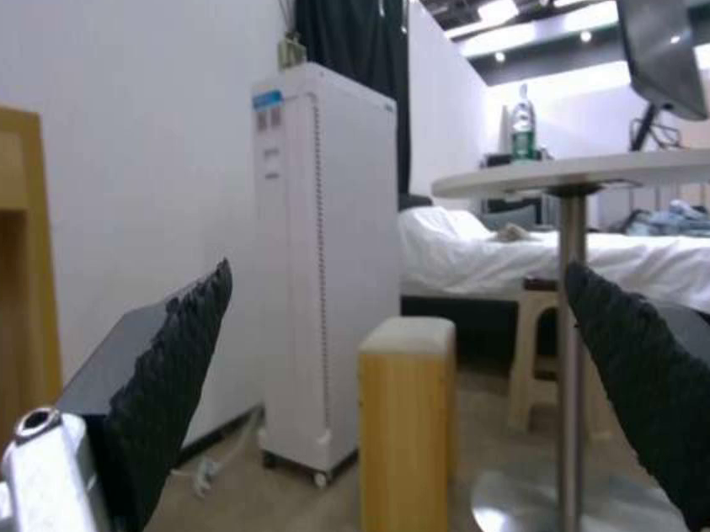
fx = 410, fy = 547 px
how far away is the spot at pixel 251,435 from the camera in this shot
Give it in meters. Return JSON.
Answer: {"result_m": 1.69}
How far away does the spot at pixel 515,494 sit from the point where this was shot, in meters? Return JSON.
Answer: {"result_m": 1.19}
For the log: distance between the spot at pixel 515,494 and the spot at pixel 278,188, in meters? Return JSON.
Answer: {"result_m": 1.01}
Camera distance of the spot at pixel 275,499, in meters? Return JSON.
Answer: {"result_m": 1.27}
From the camera, how far is the spot at pixel 278,188, in meters? Return JSON.
Answer: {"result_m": 1.30}
depth of the spot at pixel 169,279
Give it in meters. Return JSON.
Answer: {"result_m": 1.49}
Range to the spot at pixel 635,476, in meters? Return JSON.
Answer: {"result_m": 1.24}
Estimate the camera's range to the spot at pixel 180,138. Give it in meters. Return JSON.
Answer: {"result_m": 1.53}
